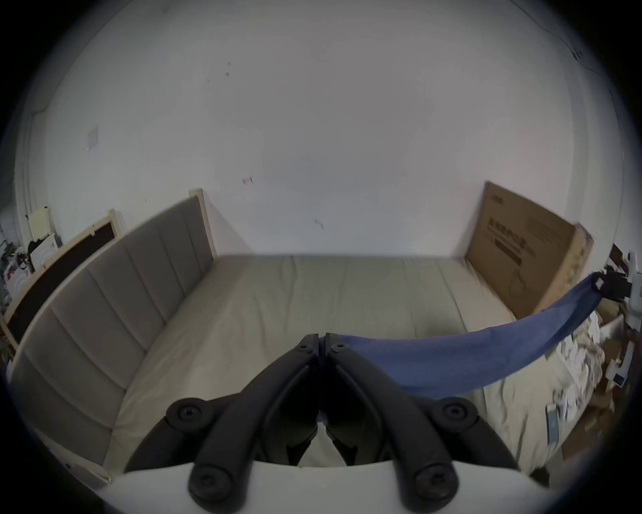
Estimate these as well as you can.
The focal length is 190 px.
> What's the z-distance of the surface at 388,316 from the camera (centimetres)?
61.4
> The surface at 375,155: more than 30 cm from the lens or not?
yes
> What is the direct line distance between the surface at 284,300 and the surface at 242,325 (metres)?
0.180
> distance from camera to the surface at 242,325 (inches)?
22.4
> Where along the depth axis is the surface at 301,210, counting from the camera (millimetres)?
872
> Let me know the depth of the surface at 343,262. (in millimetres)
917
